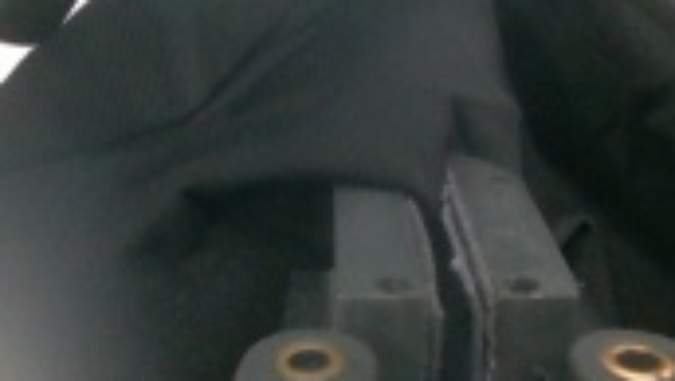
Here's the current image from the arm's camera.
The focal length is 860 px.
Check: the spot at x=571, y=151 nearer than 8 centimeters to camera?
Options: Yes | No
No
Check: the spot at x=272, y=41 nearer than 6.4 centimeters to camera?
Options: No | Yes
No
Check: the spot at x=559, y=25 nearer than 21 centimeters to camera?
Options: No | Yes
Yes
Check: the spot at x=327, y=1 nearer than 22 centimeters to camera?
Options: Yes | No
Yes
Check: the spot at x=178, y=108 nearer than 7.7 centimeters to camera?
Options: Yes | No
No
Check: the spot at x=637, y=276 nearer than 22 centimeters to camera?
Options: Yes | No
Yes
